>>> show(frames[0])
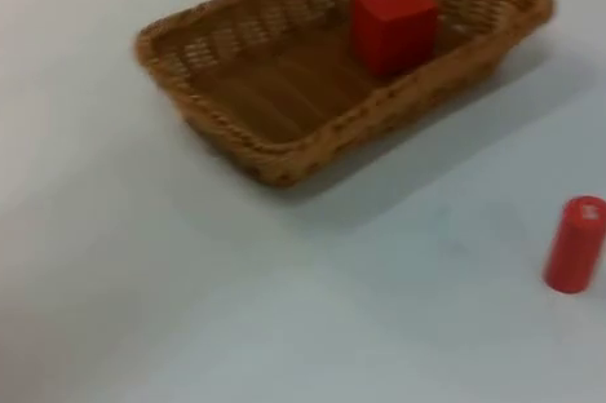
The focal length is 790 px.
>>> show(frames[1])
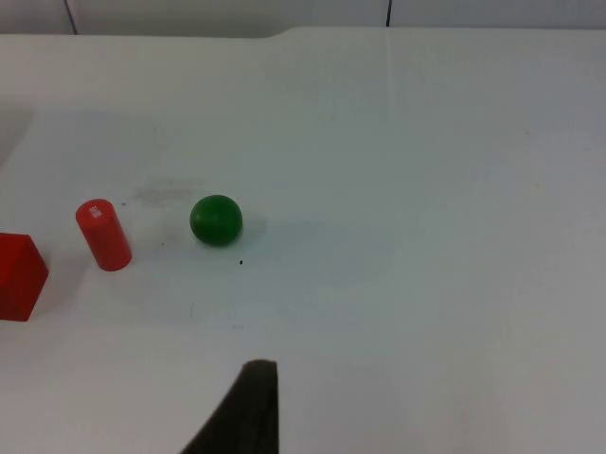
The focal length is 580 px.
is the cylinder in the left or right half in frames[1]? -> left
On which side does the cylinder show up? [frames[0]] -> right
